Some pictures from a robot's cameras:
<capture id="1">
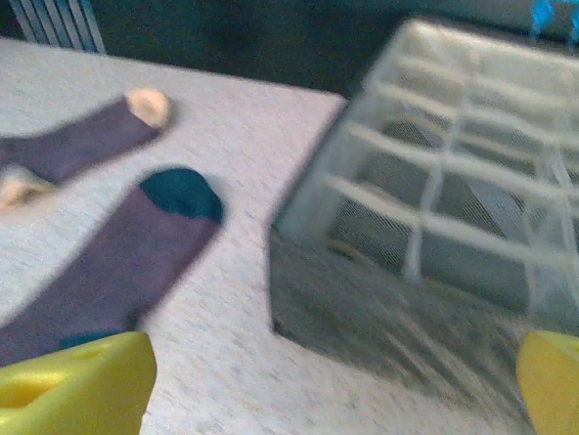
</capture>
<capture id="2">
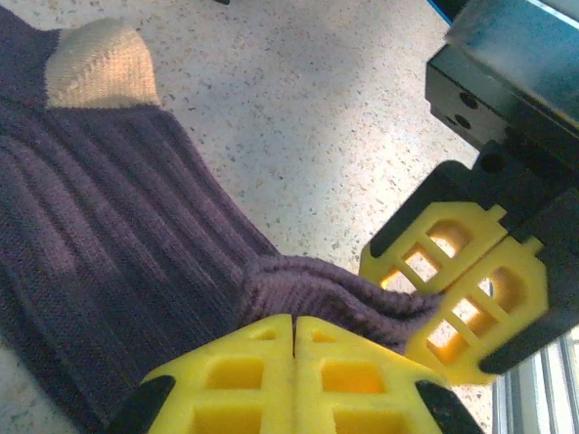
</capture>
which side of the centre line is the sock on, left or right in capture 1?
left
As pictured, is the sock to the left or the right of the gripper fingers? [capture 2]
left
